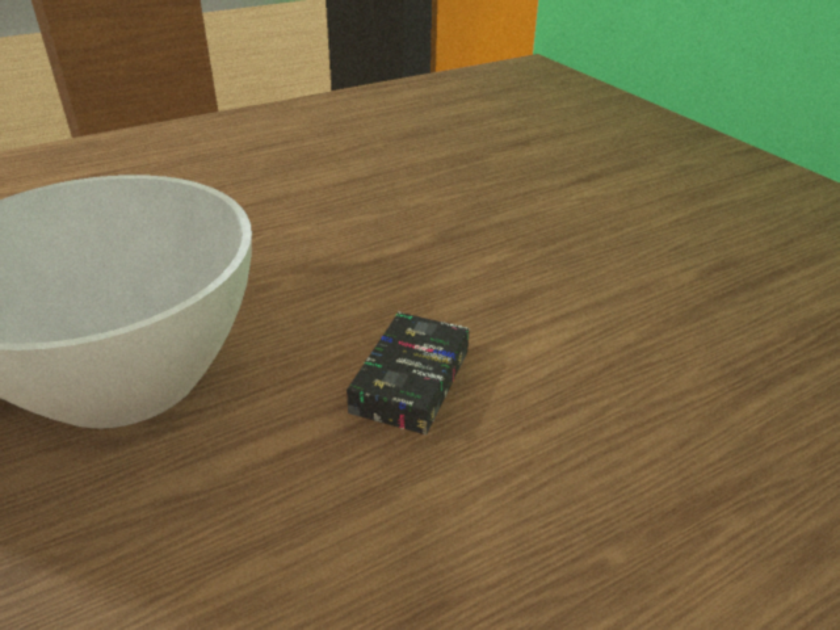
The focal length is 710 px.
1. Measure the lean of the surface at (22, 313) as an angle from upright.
29 deg
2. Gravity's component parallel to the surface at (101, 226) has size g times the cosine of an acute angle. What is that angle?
20 deg
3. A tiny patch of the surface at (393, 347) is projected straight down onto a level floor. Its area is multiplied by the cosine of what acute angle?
0 deg
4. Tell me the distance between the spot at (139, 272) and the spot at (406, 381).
21.2 centimeters
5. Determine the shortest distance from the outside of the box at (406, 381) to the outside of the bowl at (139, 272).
7.8 centimeters
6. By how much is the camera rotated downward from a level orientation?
37 deg
